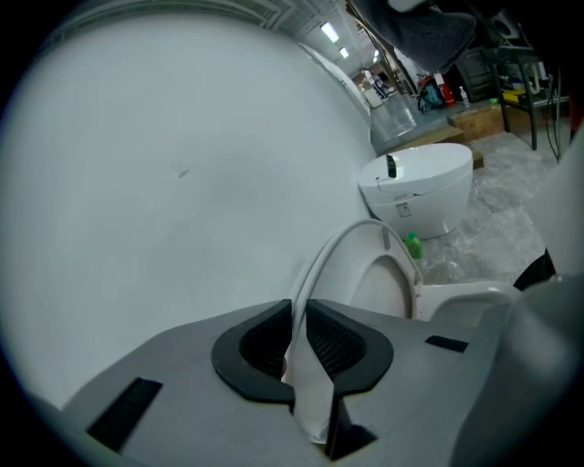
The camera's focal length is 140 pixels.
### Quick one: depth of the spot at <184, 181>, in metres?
Roughly 0.233 m.

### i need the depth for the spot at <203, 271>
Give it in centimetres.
Roughly 23.2 cm.

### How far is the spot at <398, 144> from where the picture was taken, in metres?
Roughly 1.236 m.

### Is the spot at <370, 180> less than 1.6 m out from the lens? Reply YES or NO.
YES.

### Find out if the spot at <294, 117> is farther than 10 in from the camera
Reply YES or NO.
YES.

